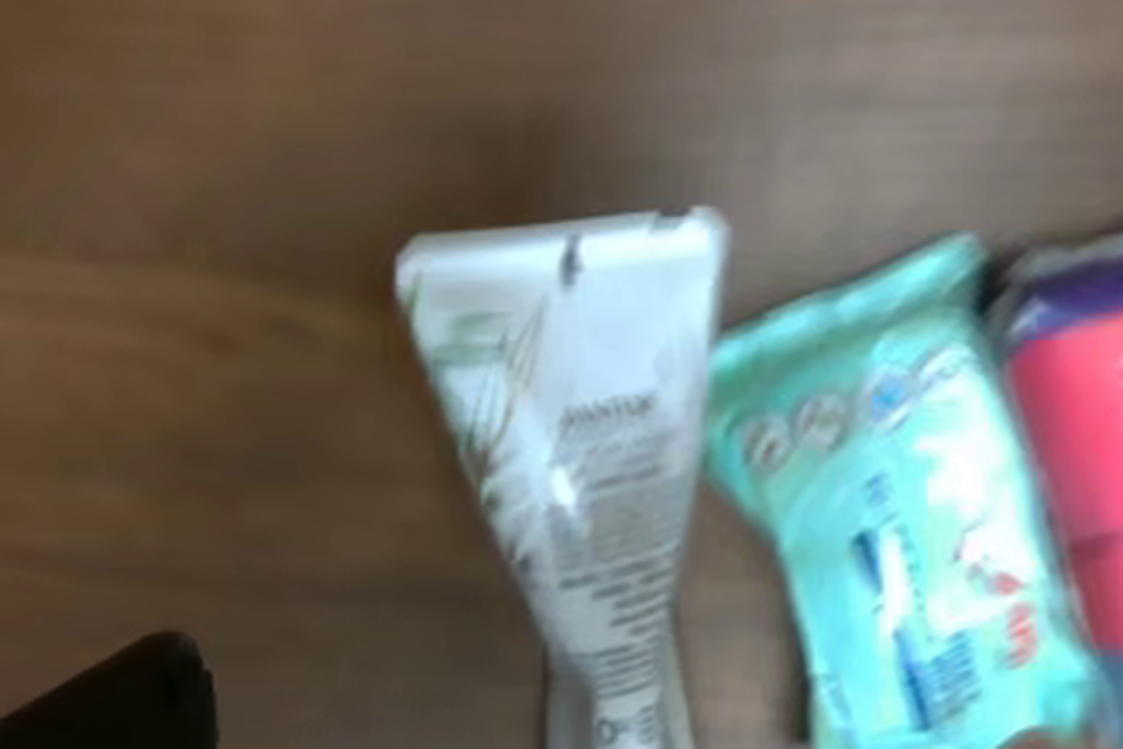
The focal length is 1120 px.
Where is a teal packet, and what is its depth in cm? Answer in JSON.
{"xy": [870, 468], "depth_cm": 25.6}
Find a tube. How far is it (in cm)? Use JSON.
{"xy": [558, 310], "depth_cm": 22.1}
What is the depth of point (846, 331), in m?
0.271
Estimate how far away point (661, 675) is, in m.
0.268
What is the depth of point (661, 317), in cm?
22.7
